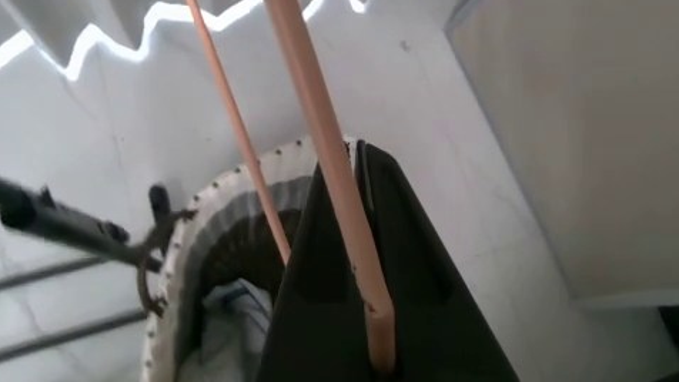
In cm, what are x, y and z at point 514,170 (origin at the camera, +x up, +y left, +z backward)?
(5.6, -46.3, -124.7)

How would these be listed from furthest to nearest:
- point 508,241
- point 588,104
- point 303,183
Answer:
point 508,241 > point 588,104 > point 303,183

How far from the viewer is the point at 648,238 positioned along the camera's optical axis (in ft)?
3.173

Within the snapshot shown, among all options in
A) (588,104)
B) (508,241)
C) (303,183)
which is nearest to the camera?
(303,183)

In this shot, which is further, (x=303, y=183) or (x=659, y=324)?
(x=659, y=324)

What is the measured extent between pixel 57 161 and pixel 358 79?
78.0 cm

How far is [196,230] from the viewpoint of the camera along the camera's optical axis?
27.93 inches

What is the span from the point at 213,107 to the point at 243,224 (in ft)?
1.194

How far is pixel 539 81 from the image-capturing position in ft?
3.594

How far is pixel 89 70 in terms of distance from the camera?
110.4 cm

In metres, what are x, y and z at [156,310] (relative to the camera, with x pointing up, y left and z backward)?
(-0.156, 0.241, -0.595)

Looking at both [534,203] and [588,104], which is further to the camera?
[534,203]

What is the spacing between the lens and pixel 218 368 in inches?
26.42

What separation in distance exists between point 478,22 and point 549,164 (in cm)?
41.9

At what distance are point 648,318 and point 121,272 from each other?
130.9 cm

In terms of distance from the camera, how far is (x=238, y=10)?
46.77 inches

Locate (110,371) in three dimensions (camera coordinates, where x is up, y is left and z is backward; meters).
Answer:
(-0.388, 0.493, -0.970)

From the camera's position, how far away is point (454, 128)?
4.118ft

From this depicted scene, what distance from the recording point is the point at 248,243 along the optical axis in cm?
100.0

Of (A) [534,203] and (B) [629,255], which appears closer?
(B) [629,255]

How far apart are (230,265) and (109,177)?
0.366 metres

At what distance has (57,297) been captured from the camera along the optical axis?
0.981m

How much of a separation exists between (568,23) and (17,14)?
1167 millimetres
